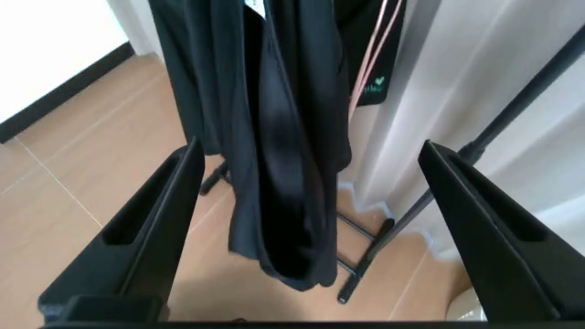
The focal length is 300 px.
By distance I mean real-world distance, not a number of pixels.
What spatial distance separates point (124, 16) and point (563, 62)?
1827 mm

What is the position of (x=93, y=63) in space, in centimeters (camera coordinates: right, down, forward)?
(-111.6, -57.6, 165.9)

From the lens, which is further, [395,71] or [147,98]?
[147,98]

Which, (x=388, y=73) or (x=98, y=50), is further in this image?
(x=98, y=50)

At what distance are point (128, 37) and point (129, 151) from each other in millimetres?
684

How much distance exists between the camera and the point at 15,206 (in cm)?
131.6

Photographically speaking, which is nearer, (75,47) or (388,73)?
(388,73)

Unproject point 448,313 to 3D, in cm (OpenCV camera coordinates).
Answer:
(59.1, 55.9, 110.8)

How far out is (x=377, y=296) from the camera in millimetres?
1172

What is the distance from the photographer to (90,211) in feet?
4.357

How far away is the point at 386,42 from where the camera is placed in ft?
2.022

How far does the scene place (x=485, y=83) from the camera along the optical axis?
0.617m

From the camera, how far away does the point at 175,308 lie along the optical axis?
1.153 meters

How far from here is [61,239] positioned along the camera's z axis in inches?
49.44

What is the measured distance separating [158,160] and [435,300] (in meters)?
1.389

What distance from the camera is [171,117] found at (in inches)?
64.19

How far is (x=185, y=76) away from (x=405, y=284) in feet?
3.679

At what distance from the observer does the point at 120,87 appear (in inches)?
67.66

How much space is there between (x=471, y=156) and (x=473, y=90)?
0.848 ft

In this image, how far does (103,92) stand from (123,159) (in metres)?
0.504

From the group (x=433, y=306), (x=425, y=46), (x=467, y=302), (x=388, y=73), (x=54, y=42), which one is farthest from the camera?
(x=54, y=42)

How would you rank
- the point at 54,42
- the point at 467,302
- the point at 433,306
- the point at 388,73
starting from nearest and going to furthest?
the point at 388,73, the point at 467,302, the point at 433,306, the point at 54,42

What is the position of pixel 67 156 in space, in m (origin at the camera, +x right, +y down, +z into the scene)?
(-1.116, -0.043, 1.463)
